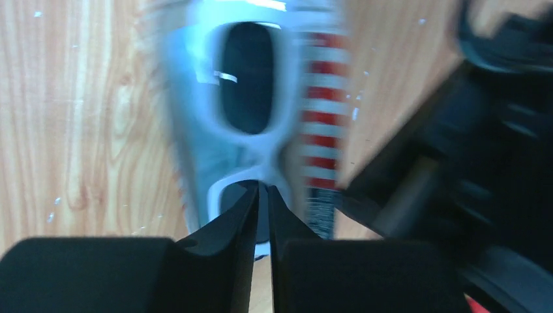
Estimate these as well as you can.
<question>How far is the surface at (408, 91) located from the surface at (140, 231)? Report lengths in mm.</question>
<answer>Roughly 198 mm.</answer>
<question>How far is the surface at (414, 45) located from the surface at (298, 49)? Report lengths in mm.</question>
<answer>Roughly 87 mm.</answer>
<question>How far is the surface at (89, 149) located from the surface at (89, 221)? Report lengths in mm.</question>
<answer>Roughly 45 mm.</answer>
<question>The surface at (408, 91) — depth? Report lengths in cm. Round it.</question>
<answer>Roughly 19 cm.</answer>
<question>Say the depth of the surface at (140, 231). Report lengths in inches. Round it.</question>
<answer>It's about 7 in away.</answer>
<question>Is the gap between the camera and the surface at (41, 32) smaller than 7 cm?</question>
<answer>no</answer>
